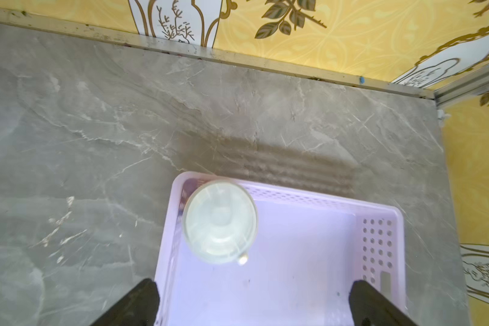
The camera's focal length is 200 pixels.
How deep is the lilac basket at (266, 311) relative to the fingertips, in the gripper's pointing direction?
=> 12.9 cm
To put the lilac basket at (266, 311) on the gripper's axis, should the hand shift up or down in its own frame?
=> Down
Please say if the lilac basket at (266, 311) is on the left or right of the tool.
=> Right
